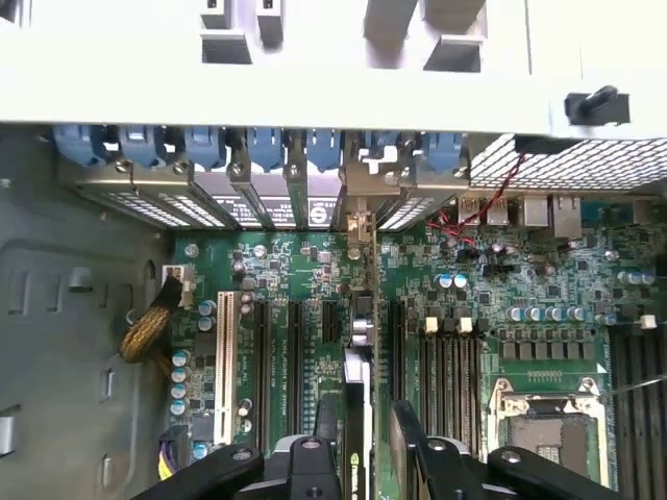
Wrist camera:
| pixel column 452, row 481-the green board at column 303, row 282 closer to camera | pixel column 452, row 481 |
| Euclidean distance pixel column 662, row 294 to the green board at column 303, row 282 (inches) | 9.2 |
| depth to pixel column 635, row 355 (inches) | 10.2 |
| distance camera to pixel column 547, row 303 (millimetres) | 261 |
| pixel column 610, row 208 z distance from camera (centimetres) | 26.3 |
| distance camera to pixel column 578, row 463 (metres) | 0.252 |
